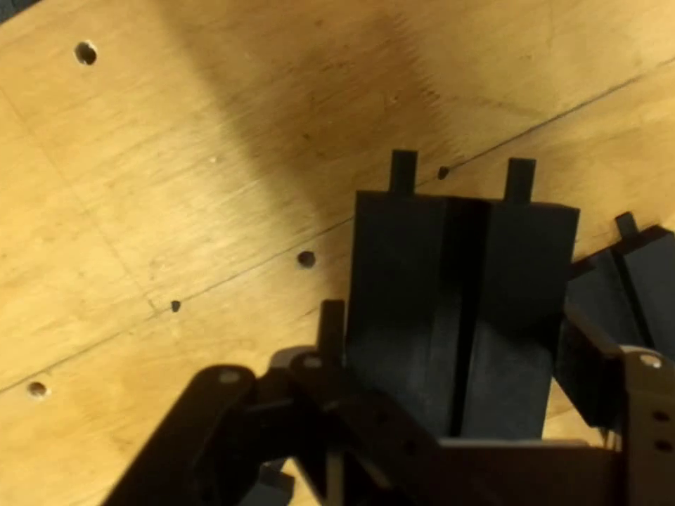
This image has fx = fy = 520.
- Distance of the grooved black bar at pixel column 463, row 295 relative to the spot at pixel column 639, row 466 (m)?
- 0.086 metres
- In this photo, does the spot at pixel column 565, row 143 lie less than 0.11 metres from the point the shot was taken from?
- no
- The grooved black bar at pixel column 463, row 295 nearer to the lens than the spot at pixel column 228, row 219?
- yes
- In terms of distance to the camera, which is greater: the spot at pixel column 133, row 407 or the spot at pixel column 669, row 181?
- the spot at pixel column 133, row 407
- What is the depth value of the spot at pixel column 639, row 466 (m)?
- 0.079 metres
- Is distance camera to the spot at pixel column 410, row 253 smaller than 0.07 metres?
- no
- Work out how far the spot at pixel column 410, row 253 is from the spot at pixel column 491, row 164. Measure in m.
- 0.111 metres
